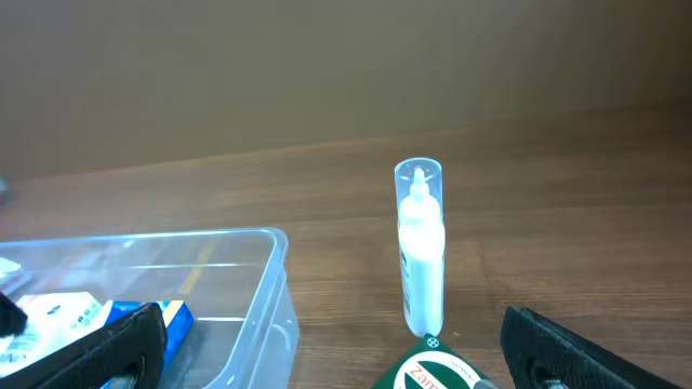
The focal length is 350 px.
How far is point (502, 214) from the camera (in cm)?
38.2
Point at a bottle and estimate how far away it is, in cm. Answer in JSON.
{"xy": [418, 171], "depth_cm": 21.1}
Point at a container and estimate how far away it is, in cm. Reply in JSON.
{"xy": [217, 269], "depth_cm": 29.2}
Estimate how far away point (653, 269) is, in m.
0.29
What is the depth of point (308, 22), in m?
0.51
